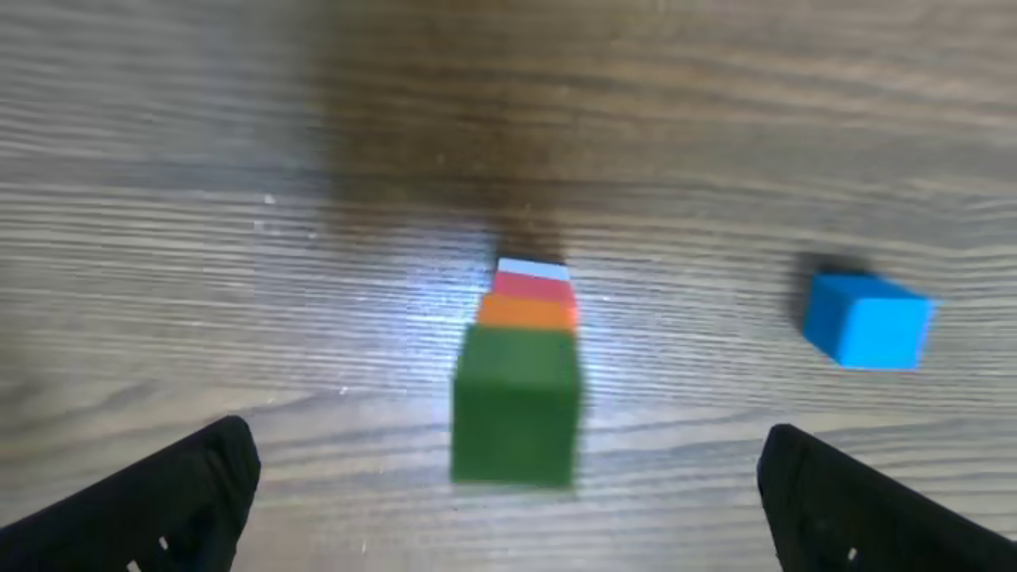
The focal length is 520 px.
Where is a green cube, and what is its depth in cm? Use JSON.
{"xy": [512, 404], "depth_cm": 10.5}
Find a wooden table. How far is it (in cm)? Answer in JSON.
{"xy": [193, 191], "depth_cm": 19.2}
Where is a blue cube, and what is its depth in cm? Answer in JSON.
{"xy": [866, 320], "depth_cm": 17.4}
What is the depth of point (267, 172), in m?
0.19
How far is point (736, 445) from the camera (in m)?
0.22
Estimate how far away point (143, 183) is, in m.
0.19
